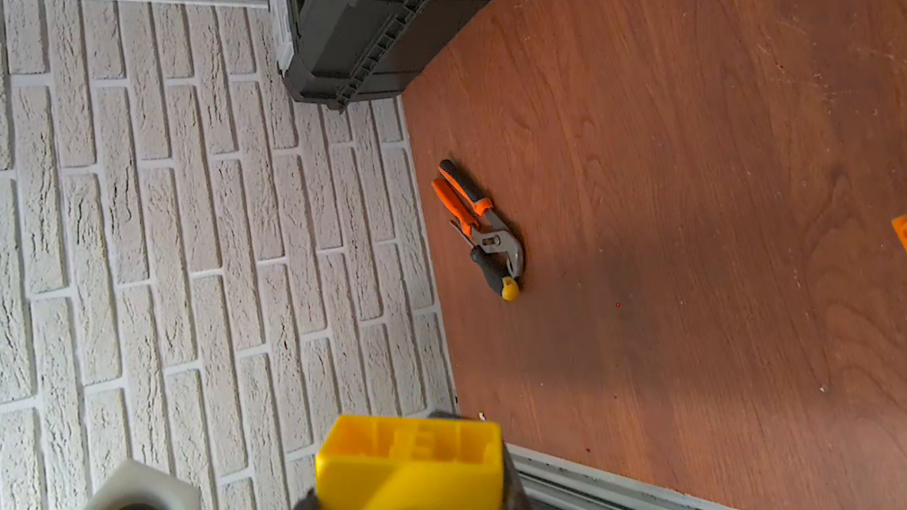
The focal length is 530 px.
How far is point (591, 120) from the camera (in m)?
0.481
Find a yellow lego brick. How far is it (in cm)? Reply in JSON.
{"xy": [408, 478], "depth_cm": 8.6}
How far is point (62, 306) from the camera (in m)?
0.670
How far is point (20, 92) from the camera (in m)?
0.701
